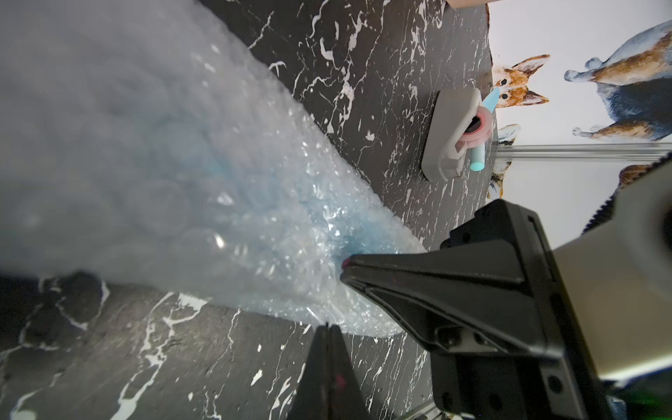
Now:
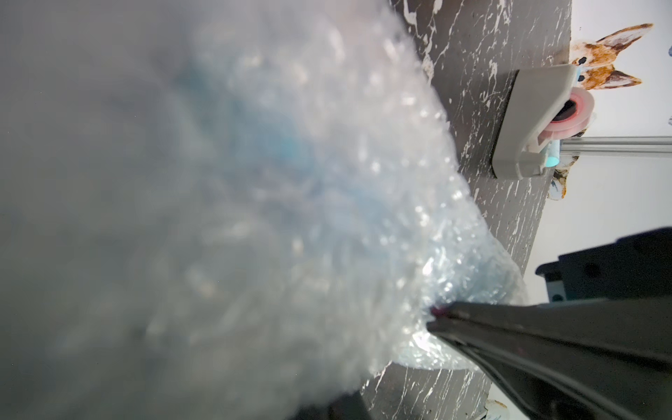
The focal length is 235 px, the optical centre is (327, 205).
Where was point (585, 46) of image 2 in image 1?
[504, 70]
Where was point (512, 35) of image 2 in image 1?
[429, 64]
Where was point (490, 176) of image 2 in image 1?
[421, 179]
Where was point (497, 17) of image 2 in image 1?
[412, 50]
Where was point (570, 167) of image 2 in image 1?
[505, 171]
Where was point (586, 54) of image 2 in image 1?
[506, 77]
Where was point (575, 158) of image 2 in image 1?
[509, 163]
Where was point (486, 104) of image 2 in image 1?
[410, 119]
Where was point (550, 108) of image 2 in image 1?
[461, 122]
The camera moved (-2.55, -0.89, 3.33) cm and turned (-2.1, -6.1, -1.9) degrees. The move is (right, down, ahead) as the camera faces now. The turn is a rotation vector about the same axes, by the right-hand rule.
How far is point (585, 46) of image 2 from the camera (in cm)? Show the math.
Match in image 1: (504, 70)
Lens distortion: small, but non-square pixels can throw off triangulation
Estimated depth ≈ 47.5 cm
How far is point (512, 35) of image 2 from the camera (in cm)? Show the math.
Match in image 1: (429, 64)
Lens distortion: small, but non-square pixels can throw off triangulation
Estimated depth ≈ 23.9 cm
